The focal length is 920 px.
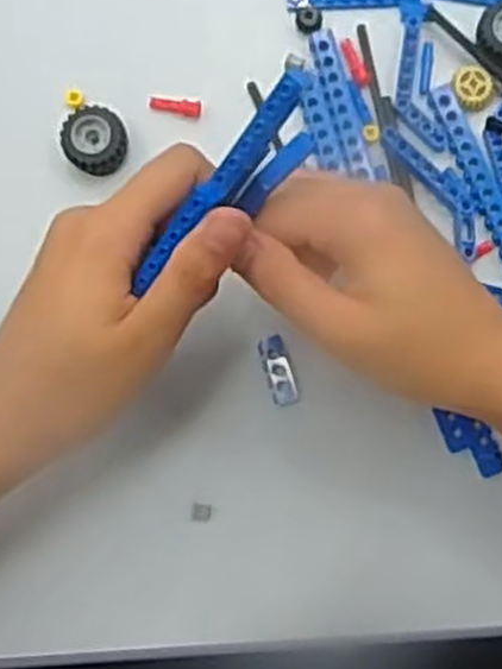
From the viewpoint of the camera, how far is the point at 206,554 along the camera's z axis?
0.42 meters

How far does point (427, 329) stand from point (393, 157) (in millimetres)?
120

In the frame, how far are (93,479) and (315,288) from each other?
0.14 meters

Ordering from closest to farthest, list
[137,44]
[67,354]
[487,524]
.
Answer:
1. [67,354]
2. [487,524]
3. [137,44]

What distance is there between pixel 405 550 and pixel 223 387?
0.374ft

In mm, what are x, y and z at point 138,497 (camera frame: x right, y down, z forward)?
(-51, 74, 416)

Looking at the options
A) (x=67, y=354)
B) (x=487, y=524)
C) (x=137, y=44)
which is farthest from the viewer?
(x=137, y=44)

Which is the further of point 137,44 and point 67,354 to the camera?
point 137,44

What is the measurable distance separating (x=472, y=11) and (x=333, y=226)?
16.5 centimetres

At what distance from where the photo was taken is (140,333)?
335mm

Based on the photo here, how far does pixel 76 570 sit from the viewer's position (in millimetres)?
406

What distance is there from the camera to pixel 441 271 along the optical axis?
350mm

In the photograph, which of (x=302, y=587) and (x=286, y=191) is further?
(x=302, y=587)

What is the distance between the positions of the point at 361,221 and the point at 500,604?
0.630 feet

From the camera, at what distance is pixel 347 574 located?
0.42 meters

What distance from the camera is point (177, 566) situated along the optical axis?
16.45 inches

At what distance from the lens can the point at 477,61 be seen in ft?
1.44

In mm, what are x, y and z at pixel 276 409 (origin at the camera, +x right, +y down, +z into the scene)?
(12, 35, 425)

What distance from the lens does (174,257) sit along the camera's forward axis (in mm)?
328

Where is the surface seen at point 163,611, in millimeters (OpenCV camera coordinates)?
(-40, 126, 415)

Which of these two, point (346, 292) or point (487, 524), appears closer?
point (346, 292)

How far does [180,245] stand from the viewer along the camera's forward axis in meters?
0.33

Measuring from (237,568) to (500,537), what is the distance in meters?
0.12
